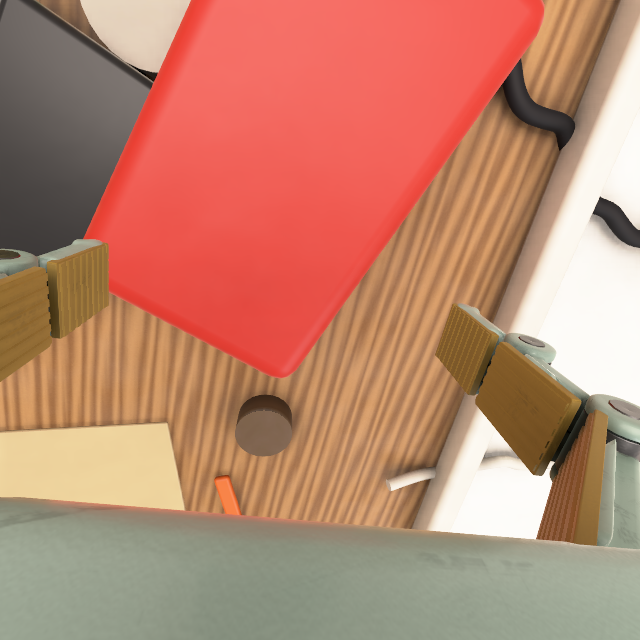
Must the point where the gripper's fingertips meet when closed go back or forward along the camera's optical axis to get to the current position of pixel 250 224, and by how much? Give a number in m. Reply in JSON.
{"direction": "forward", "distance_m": 0.077}

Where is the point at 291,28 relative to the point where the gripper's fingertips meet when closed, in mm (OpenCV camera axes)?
(0, -171, 34)

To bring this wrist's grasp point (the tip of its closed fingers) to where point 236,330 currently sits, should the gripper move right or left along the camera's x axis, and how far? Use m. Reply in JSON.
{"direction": "left", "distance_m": 0.050}

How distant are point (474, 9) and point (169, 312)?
0.293m

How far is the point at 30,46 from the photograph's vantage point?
29.5 cm

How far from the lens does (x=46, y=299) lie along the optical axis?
139mm

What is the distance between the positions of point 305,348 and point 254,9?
0.764 feet

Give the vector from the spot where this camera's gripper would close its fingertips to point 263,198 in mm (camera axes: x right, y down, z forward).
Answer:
(-23, -78, 71)

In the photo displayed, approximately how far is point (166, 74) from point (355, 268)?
0.179m

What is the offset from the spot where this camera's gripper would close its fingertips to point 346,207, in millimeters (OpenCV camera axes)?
(37, -74, 78)

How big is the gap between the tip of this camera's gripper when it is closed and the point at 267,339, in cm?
11.8

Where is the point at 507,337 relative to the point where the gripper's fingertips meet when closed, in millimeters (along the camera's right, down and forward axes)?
(100, 16, -33)

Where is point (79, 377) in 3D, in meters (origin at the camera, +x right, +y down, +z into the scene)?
(-0.289, 0.069, 0.455)

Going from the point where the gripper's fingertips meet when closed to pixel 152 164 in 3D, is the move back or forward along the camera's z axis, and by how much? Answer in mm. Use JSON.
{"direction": "forward", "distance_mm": 57}

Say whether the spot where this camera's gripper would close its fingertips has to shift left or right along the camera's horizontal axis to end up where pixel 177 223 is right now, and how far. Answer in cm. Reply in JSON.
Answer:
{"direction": "left", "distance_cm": 8.5}

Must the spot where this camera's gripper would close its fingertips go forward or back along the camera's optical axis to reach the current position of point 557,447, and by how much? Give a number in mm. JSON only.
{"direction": "back", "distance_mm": 71}

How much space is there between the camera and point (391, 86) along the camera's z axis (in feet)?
0.818

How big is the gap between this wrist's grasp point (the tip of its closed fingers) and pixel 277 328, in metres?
0.112

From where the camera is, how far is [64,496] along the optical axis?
51.5 cm

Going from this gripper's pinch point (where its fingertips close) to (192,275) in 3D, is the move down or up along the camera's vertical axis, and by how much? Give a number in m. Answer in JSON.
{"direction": "up", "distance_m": 0.025}
